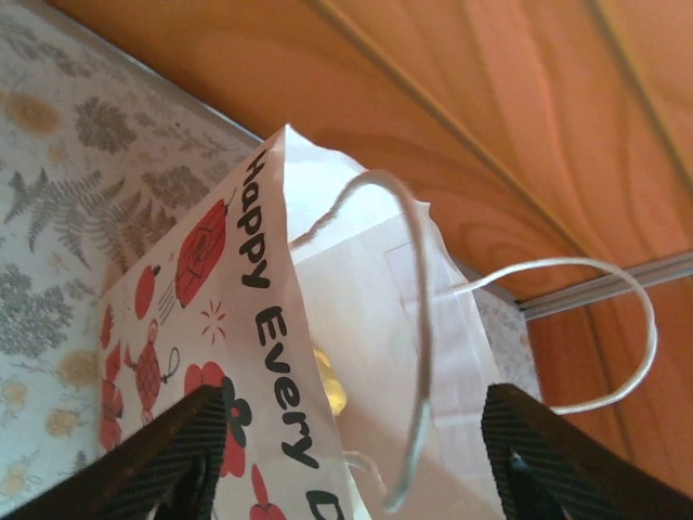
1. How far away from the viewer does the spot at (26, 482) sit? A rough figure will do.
About 0.28 m.
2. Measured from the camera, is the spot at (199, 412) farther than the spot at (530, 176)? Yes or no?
No.
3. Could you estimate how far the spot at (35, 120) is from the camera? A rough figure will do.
About 0.37 m.
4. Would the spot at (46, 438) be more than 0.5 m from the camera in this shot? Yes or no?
No.
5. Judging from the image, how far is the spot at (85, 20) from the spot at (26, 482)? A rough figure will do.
About 0.45 m.
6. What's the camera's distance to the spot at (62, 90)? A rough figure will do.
About 0.40 m.
